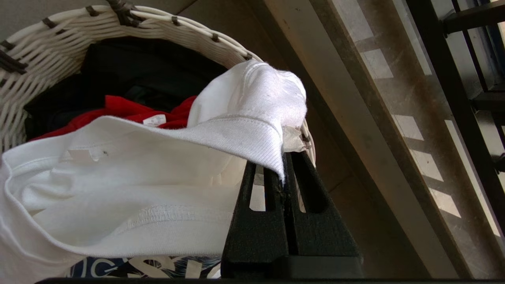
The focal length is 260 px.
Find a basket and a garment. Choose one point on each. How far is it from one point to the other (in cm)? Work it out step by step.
Basket: at (42, 51), depth ≈ 24.6 cm
Garment: at (146, 70), depth ≈ 27.4 cm
Gap across the image ≈ 8.9 cm
Depth gap = 27.4 - 24.6 = 2.8 cm
Total distance = sqrt(gap across the image^2 + depth gap^2) = sqrt(8.9^2 + 2.8^2) = 9.3 cm
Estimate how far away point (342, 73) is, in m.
0.465
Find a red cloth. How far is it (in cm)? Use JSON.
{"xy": [121, 107], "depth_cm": 24.8}
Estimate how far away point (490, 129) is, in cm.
39.8
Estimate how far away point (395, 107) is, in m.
0.413
